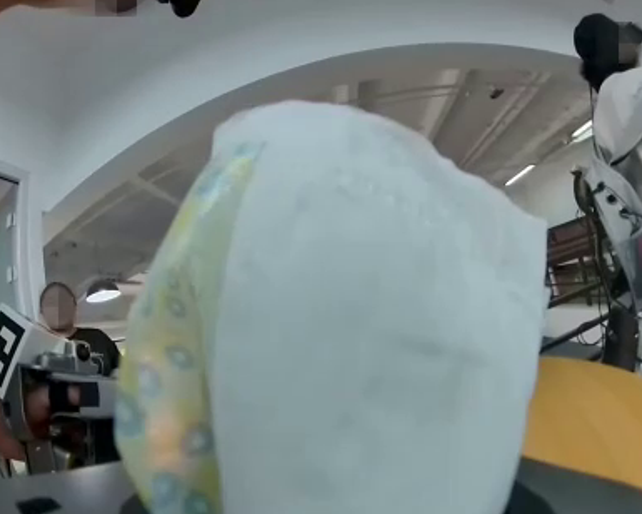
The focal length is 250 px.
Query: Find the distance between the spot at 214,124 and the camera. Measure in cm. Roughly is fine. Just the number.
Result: 123
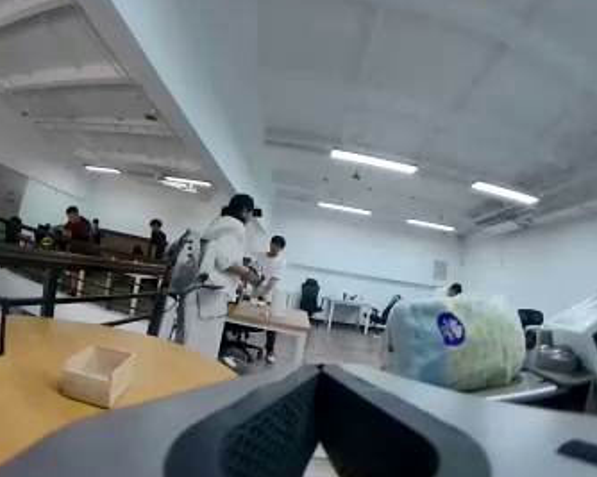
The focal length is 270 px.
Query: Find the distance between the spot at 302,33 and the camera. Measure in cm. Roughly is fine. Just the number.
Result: 245
